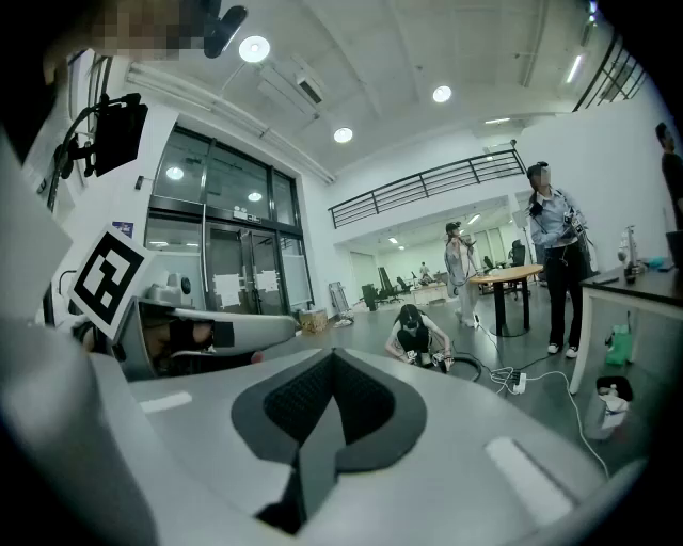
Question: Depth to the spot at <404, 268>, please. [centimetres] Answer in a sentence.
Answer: From the lens, the spot at <404, 268> is about 842.4 cm away.

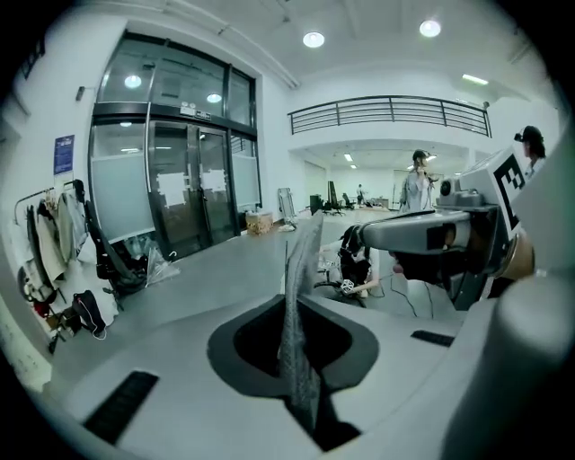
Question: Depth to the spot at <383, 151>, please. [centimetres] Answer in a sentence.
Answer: From the lens, the spot at <383, 151> is about 377.5 cm away.

